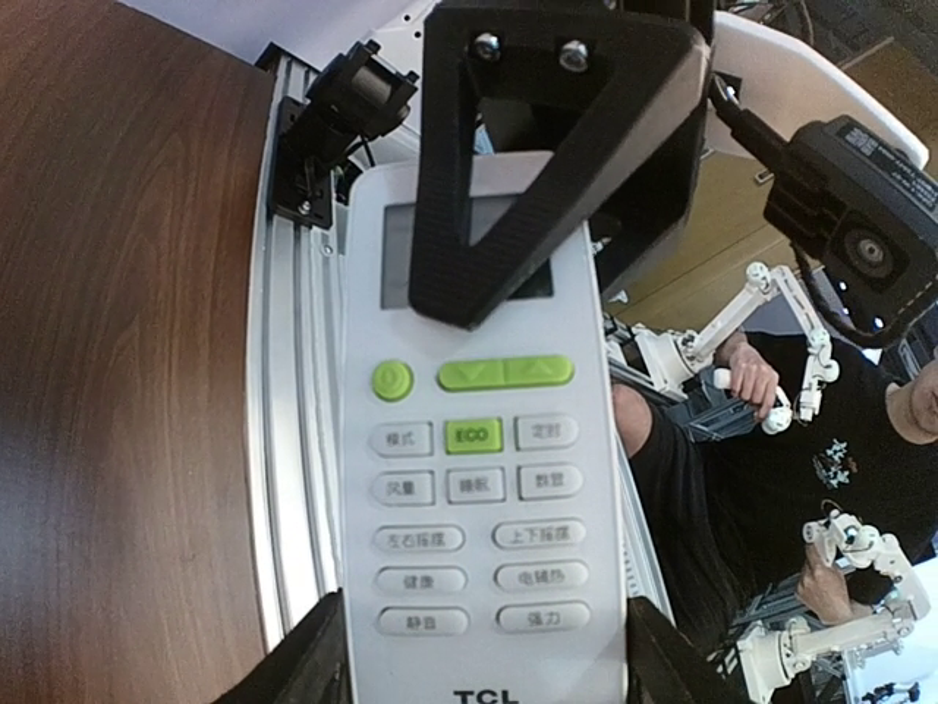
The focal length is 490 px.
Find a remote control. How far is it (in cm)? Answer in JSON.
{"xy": [484, 580], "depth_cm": 8.4}
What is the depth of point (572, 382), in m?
0.093
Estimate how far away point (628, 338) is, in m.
0.962
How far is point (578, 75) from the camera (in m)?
0.093
